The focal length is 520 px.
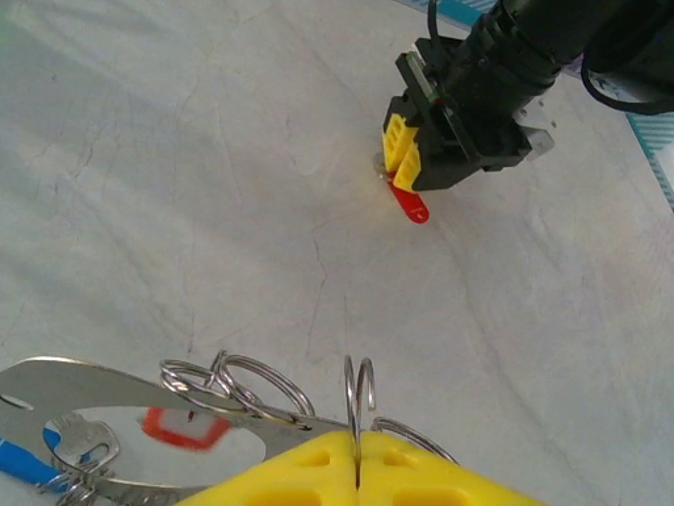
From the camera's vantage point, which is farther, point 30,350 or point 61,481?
point 30,350

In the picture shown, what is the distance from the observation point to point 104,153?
31.7 cm

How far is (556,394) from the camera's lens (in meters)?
0.373

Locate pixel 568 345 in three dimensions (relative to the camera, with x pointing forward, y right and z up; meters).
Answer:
(0.407, 0.186, -0.074)

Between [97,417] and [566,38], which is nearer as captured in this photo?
[97,417]

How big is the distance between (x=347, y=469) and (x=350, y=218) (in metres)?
0.307

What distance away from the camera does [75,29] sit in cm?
35.8

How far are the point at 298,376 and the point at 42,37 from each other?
0.904ft

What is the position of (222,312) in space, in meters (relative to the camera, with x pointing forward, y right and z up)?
(0.296, -0.065, -0.034)

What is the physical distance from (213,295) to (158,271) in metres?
0.033

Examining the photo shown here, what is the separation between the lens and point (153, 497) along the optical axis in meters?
0.229

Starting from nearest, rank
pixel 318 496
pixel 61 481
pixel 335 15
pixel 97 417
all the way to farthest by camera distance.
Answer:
1. pixel 318 496
2. pixel 61 481
3. pixel 97 417
4. pixel 335 15

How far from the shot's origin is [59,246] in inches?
10.87

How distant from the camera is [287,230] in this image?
1.136 feet

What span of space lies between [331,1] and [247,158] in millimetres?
245

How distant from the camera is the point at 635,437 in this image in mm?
386

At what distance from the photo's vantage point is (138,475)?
23.6 centimetres

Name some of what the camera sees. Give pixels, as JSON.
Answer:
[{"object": "keyring", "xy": [359, 397]}]
